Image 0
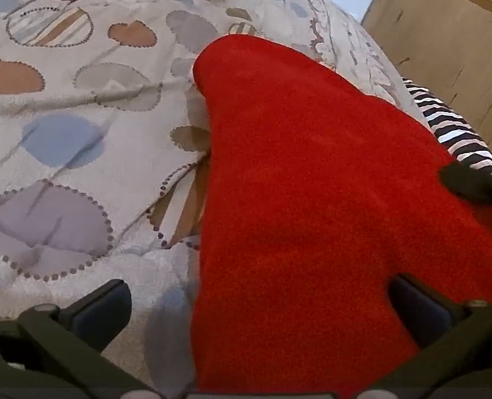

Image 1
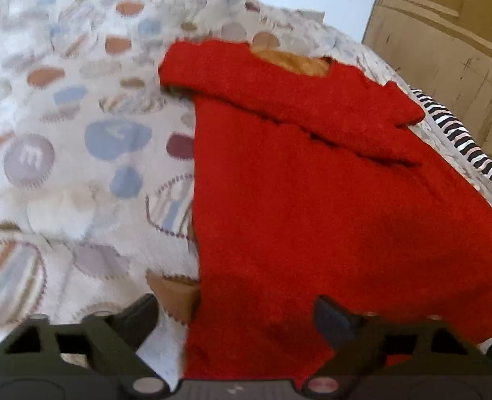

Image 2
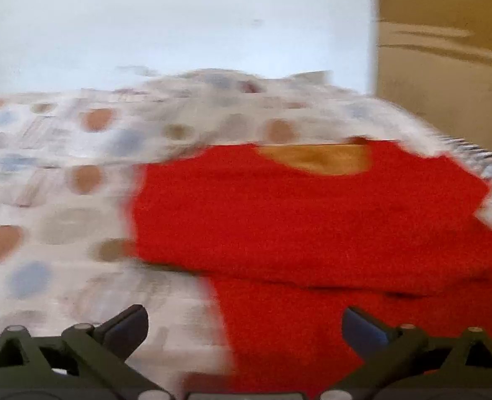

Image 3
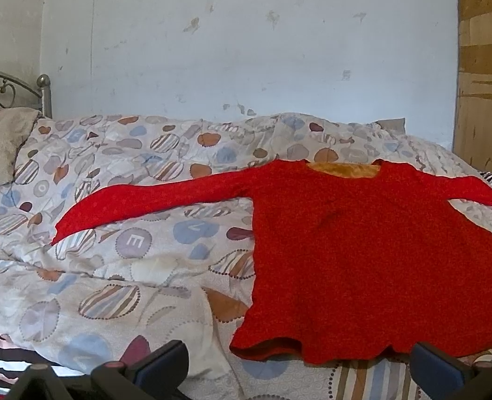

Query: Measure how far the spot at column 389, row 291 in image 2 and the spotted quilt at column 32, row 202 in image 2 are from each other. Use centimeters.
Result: ~38.6 cm.
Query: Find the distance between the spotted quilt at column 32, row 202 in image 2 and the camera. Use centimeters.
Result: ~31.3 cm.
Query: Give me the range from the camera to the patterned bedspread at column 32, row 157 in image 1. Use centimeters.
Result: ~23.6 cm.
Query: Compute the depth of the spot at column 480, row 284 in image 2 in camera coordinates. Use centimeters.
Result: ~20.5 cm.
